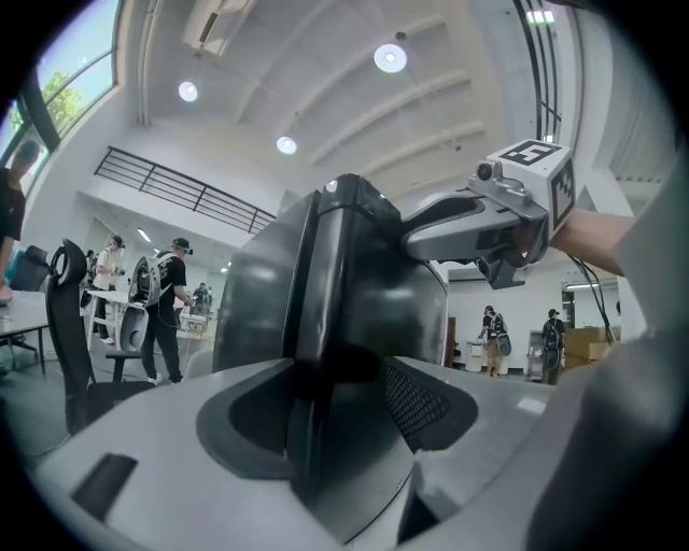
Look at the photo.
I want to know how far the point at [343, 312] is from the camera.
About 0.1 m.
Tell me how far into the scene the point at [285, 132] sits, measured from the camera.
About 3.9 m.
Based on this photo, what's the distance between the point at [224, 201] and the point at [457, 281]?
About 6.6 m.
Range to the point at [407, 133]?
About 3.7 m.
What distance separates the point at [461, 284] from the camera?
About 3.9 m.
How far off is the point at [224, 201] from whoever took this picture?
About 3.5 m.
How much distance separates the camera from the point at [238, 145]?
About 3.5 m.
